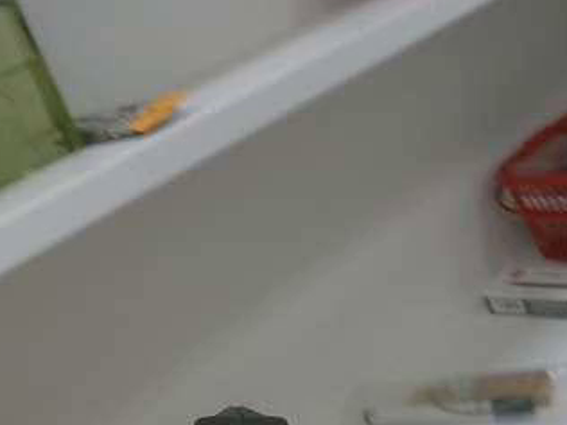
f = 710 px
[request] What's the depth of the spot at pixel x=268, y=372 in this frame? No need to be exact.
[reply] Roughly 0.62 m.
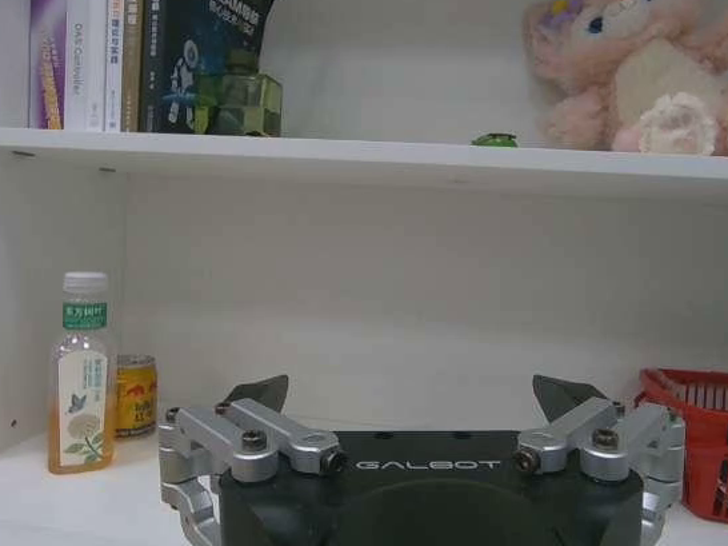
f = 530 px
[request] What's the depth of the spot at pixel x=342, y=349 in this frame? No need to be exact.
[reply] Roughly 0.73 m.
